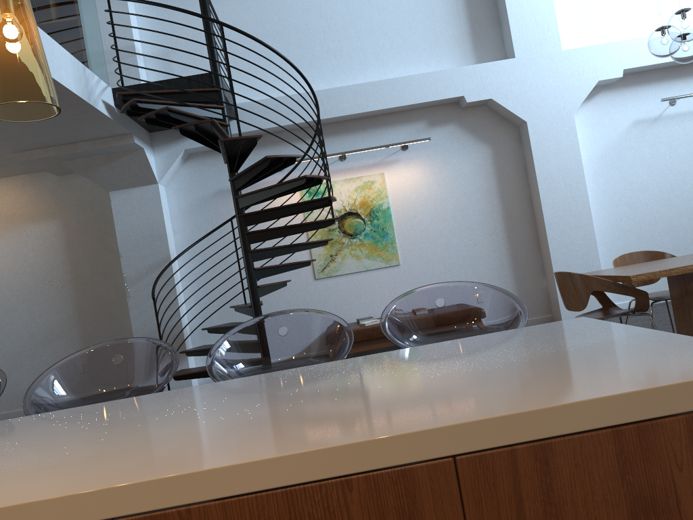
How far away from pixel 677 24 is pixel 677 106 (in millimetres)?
4030

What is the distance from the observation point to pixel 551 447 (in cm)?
98

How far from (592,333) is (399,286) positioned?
20.0 feet

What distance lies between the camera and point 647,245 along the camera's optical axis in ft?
25.5

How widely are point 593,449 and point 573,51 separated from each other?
24.7ft

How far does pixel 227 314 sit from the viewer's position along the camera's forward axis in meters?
7.60

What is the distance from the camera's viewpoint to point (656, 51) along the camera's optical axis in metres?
4.64

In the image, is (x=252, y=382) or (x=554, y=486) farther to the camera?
(x=252, y=382)

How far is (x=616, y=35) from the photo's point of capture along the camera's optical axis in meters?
7.81

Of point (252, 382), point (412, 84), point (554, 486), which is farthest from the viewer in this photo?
point (412, 84)

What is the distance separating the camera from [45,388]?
7.09 ft

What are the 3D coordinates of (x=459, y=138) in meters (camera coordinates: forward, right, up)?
(7.73, 1.46, 1.56)

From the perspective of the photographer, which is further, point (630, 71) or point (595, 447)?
point (630, 71)

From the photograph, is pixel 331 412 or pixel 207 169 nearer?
pixel 331 412

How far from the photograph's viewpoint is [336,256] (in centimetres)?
764

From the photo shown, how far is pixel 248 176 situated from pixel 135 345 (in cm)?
360

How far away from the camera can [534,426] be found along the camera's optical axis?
38.6 inches

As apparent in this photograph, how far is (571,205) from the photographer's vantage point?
24.4ft

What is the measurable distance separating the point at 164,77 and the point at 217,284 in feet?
8.92

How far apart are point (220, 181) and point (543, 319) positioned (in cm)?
450

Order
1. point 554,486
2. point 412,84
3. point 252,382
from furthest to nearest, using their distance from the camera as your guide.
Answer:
1. point 412,84
2. point 252,382
3. point 554,486

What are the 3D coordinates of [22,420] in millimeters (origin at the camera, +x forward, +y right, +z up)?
(1762, -951, -472)

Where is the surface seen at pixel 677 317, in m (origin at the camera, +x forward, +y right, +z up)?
(4.90, 2.70, -0.47)
